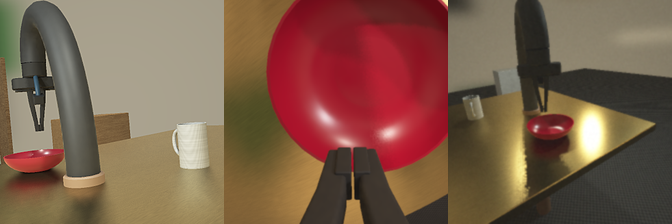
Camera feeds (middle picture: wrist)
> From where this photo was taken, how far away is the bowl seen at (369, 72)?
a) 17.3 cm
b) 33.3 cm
a)
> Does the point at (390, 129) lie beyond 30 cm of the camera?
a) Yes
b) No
b)
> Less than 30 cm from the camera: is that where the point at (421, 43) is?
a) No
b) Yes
b)
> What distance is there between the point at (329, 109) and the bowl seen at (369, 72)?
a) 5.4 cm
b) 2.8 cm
a)
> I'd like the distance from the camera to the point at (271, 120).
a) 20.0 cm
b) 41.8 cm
a)
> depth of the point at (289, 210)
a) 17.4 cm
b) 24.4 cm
b)
